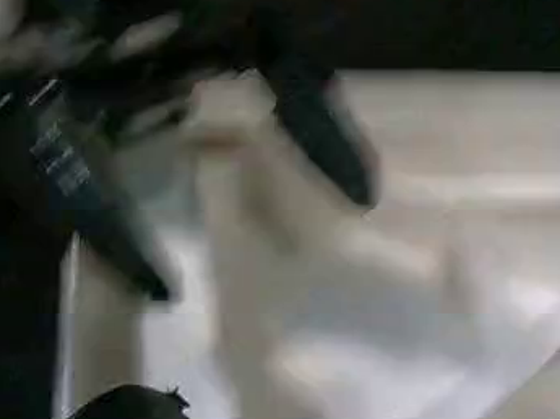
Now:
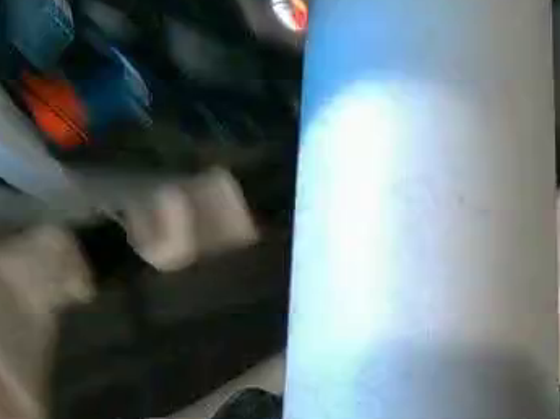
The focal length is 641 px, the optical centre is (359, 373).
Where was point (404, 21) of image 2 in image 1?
out of view
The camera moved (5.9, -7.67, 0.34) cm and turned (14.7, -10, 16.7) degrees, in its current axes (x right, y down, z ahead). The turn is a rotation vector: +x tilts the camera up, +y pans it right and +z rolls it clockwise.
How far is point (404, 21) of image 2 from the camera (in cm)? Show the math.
Same point in image 1: out of view, so can't triangulate
Depth by eye: about 8.5 cm
